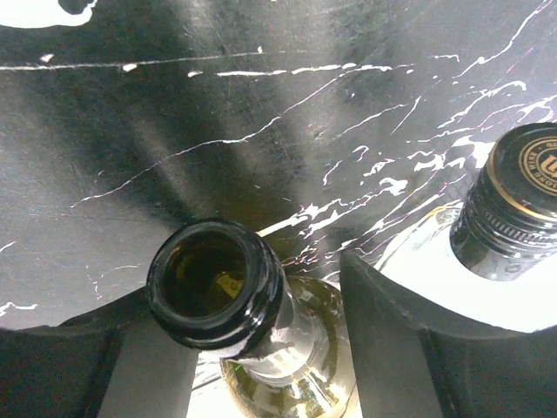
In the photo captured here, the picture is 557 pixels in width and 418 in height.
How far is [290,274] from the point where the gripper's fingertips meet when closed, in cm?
5.7

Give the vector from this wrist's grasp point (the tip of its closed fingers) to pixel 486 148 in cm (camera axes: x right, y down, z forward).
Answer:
(10.5, -5.2, 1.9)

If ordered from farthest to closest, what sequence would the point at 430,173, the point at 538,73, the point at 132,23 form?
the point at 430,173 → the point at 538,73 → the point at 132,23

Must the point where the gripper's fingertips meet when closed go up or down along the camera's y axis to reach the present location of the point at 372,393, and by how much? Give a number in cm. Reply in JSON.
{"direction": "down", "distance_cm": 3.2}

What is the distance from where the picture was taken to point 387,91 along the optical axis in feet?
0.367

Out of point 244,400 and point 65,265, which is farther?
point 244,400

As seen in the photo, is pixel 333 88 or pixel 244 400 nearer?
pixel 333 88

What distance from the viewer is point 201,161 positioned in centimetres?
10.7

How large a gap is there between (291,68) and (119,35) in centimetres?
4.2

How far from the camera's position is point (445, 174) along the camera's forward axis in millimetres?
175

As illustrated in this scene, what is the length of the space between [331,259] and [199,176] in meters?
0.120

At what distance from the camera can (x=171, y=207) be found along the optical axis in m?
0.119

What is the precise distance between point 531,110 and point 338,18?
4.84 inches

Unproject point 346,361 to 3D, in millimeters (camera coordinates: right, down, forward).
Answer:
(28, 62, 140)

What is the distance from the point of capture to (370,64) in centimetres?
10.0

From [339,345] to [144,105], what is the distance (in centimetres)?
11.6

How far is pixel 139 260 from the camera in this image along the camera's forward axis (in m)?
0.137

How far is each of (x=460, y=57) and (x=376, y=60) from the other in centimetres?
3.4

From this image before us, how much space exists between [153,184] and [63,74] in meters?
0.041

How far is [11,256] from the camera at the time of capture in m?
0.109

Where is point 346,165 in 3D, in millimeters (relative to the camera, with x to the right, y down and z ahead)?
(27, -19, 137)

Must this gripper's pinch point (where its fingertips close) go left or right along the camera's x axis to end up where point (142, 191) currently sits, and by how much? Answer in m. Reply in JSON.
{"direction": "left", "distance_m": 0.042}

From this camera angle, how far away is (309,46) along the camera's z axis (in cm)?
8.8

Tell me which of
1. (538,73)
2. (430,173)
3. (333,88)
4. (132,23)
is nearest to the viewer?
(132,23)

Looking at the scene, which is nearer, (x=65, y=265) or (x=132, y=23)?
(x=132, y=23)

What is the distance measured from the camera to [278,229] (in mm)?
157

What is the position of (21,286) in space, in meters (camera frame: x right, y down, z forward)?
(-0.093, 0.027, 0.122)
